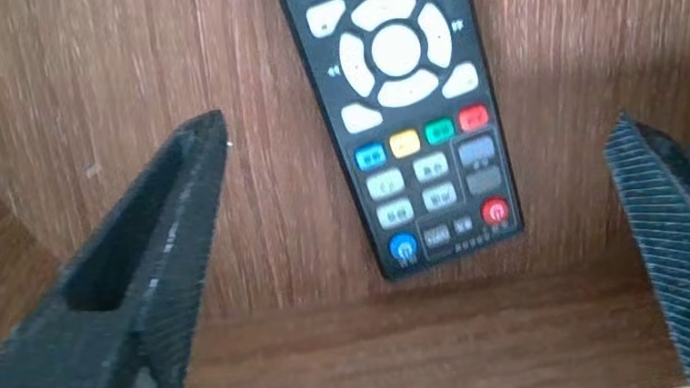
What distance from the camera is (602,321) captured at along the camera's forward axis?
7.34 inches

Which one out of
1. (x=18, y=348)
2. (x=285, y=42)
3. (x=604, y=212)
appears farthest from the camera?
(x=604, y=212)

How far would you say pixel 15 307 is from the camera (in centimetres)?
16.0

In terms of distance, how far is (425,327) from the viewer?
0.630 feet

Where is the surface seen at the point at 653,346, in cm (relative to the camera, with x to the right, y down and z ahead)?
(9.1, 4.5, 17.3)

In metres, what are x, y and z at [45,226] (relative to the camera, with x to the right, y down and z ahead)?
(-0.092, 0.010, 0.184)

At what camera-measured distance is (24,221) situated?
0.182m

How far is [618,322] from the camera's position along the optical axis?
18.5 centimetres

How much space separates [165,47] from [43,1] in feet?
0.112

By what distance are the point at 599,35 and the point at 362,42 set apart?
0.082m

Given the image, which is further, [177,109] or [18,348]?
[177,109]

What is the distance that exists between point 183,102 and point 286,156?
0.035 m

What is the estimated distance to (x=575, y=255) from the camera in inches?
8.48

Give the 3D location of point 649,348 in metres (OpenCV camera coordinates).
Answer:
(0.090, 0.045, 0.174)

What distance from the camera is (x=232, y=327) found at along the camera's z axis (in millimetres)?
201

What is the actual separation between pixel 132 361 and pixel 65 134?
0.405 feet

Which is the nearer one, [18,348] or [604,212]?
[18,348]

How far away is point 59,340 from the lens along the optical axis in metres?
0.068

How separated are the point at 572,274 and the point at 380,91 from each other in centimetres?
10.4

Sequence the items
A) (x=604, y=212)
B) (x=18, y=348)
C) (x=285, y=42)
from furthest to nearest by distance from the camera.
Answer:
(x=604, y=212) > (x=285, y=42) > (x=18, y=348)

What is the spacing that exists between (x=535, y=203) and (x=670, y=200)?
0.109m

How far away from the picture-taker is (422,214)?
0.182 meters

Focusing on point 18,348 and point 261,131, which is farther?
point 261,131
